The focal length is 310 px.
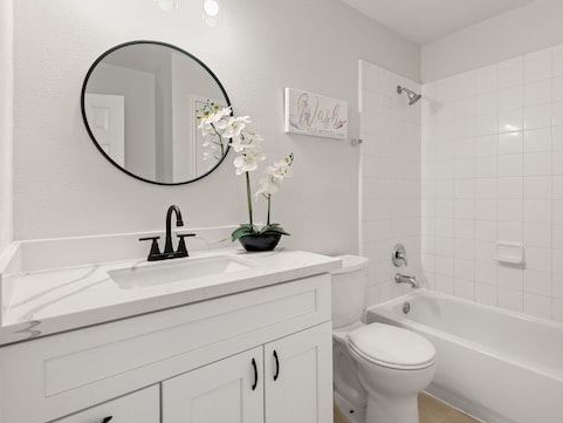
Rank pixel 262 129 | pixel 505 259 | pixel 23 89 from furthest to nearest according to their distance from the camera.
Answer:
pixel 505 259, pixel 262 129, pixel 23 89

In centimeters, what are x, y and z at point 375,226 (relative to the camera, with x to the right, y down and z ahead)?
(68, 10, 215)

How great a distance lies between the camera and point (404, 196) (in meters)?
2.36

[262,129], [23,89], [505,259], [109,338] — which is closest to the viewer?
[109,338]

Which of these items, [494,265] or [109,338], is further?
[494,265]

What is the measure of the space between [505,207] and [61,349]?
2420 mm

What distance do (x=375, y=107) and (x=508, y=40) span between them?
1020 millimetres

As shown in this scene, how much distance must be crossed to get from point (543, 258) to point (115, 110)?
250 cm

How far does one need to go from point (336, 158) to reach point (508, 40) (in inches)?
58.7

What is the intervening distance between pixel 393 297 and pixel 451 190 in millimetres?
948

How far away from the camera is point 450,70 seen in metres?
2.28

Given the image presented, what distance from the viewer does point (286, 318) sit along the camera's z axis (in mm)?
1080

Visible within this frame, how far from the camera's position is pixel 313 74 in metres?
1.80

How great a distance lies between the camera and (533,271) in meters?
1.89

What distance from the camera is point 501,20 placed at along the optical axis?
6.47 feet

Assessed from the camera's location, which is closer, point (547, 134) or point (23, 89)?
point (23, 89)

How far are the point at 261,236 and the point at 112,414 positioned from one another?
0.78 m

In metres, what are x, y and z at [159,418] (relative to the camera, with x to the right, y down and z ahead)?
(-0.30, 0.53, 0.85)

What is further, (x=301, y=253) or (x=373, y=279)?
(x=373, y=279)

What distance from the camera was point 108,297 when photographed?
0.82 metres

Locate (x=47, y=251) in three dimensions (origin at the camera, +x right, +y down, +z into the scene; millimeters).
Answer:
(-783, 130, 1148)

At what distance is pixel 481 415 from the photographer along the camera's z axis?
1.65 meters

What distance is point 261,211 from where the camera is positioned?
1.63 meters
